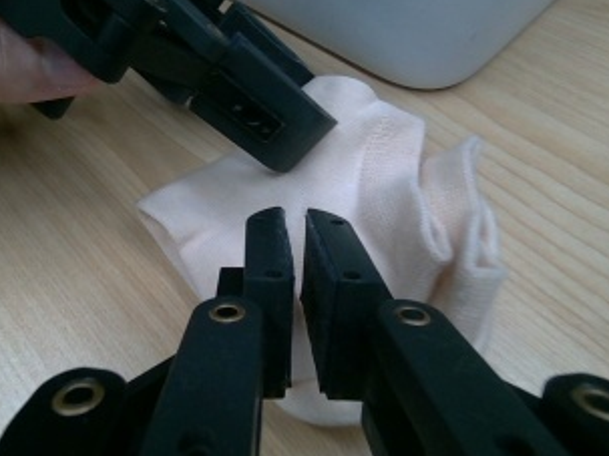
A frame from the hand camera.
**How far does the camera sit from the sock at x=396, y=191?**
Estimated at 0.119 meters.

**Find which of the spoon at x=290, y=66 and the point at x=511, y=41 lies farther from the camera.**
I can't find the spoon in this picture.

